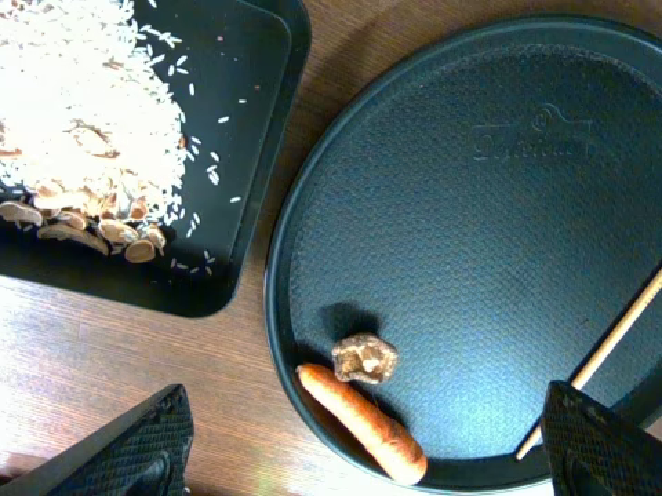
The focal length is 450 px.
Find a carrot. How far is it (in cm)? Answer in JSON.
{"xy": [384, 436], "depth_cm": 32.7}
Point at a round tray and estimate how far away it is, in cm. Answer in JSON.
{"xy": [515, 174], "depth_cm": 30.4}
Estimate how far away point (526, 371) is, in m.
0.361
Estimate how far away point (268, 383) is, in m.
0.330
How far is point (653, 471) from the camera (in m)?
0.060
